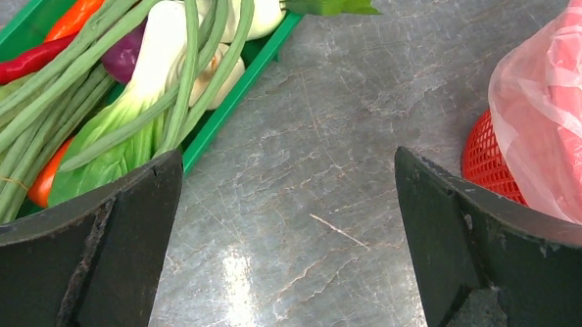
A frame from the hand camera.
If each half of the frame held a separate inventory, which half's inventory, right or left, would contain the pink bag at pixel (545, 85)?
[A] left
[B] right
B
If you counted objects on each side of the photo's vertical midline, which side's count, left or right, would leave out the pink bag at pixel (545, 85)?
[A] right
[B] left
B
